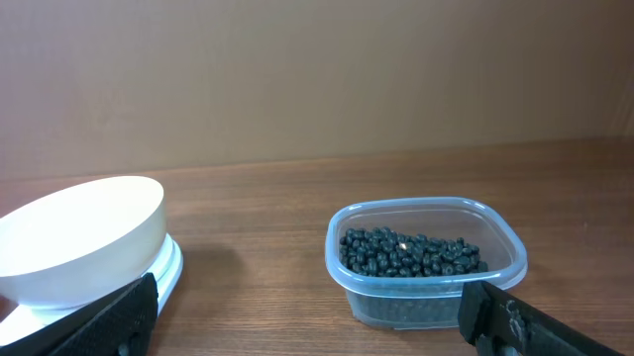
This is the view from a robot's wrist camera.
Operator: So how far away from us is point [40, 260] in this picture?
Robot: 32.5 centimeters
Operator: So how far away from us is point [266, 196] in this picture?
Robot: 52.1 centimeters
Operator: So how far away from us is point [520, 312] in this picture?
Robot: 7.2 centimeters
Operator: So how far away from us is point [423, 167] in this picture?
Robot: 55.4 centimeters
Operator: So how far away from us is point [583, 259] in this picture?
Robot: 33.2 centimeters
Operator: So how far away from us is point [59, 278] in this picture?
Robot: 24.9 centimeters
